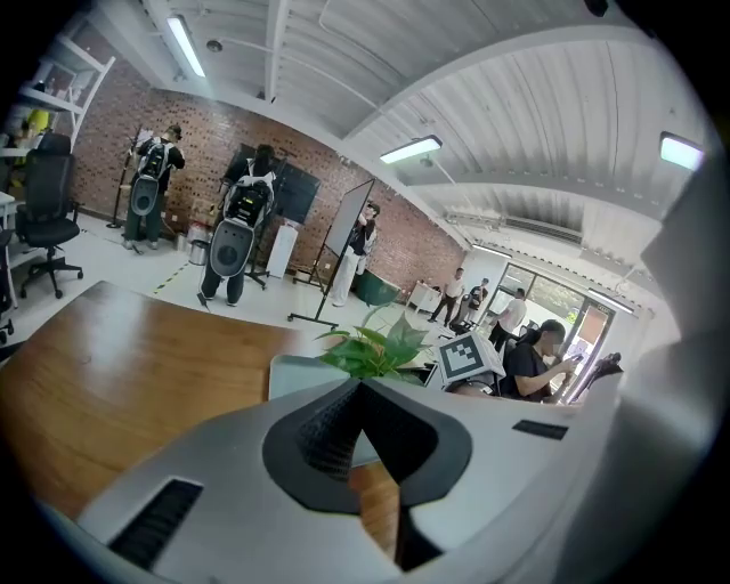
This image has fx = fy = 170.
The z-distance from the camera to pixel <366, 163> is 10 feet.
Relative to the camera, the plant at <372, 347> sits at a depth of 1 foot.
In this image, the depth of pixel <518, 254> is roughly 13 feet.
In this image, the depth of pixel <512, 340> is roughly 3 feet.
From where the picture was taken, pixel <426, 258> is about 15 feet away.
